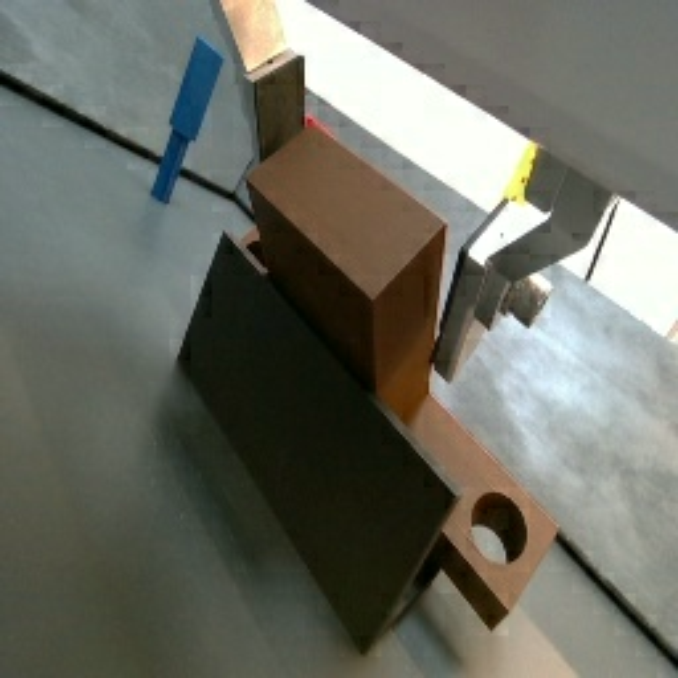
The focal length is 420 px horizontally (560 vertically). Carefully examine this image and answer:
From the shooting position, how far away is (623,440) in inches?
12.89

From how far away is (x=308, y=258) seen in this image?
0.409 feet

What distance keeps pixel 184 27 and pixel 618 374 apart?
0.509 metres

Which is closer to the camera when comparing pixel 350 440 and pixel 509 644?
pixel 350 440

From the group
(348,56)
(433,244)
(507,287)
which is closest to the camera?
(433,244)

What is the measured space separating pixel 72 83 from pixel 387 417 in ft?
1.240

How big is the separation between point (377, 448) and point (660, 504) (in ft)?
0.971

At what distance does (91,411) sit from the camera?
5.23 inches

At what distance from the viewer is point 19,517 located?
0.096m

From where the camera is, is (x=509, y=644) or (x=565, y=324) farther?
(x=565, y=324)

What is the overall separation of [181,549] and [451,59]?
0.380 feet

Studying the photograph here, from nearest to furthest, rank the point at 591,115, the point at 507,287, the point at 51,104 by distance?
the point at 591,115
the point at 507,287
the point at 51,104

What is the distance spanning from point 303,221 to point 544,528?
11.5 cm

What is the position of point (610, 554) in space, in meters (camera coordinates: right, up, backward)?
(0.197, -0.113, -0.289)

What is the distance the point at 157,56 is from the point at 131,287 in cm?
30.6

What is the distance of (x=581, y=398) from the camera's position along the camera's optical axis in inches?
13.68

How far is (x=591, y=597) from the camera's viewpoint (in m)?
0.262

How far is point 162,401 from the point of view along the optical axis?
0.158 meters

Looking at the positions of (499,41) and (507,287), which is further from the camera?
(507,287)

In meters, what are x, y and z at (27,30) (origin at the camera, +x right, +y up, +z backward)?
(-0.242, 0.186, -0.328)

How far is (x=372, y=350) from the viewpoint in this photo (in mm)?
122

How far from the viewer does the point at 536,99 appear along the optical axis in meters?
0.080

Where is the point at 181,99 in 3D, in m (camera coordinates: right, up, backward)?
(-0.116, 0.141, -0.319)
